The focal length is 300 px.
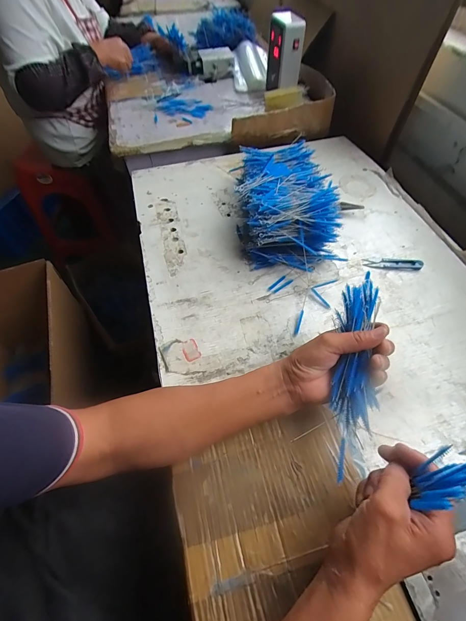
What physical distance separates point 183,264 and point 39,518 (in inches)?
17.08

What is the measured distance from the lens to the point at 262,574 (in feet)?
1.025

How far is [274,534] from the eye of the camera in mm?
331

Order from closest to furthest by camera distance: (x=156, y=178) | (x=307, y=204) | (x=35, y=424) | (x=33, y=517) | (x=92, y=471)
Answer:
(x=35, y=424)
(x=92, y=471)
(x=33, y=517)
(x=307, y=204)
(x=156, y=178)

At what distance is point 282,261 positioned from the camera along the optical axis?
0.538m

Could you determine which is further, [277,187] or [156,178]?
[156,178]

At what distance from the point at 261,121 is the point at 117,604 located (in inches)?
38.94

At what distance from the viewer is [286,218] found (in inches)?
19.79

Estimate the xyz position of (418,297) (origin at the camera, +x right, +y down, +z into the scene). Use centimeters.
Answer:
(32.3, -2.3, 51.6)

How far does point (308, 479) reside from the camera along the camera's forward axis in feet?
1.181

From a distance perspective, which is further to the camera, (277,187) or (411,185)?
(411,185)

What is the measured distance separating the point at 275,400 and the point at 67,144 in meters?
1.135

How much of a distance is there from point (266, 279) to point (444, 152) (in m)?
0.553

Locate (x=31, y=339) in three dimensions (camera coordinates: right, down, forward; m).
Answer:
(-0.743, 0.106, 1.089)

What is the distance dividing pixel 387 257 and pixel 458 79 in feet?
1.398

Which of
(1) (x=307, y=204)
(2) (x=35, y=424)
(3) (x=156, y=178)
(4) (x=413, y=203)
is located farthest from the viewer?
(3) (x=156, y=178)

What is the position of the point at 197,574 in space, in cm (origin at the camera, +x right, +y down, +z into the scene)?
(-3.7, 27.8, 31.2)

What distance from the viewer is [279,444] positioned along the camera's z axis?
381 mm

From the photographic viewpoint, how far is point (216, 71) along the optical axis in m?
1.032

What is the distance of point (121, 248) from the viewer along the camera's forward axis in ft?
3.896

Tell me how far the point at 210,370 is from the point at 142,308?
0.933 m

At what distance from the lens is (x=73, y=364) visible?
114.2 cm

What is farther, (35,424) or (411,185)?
(411,185)
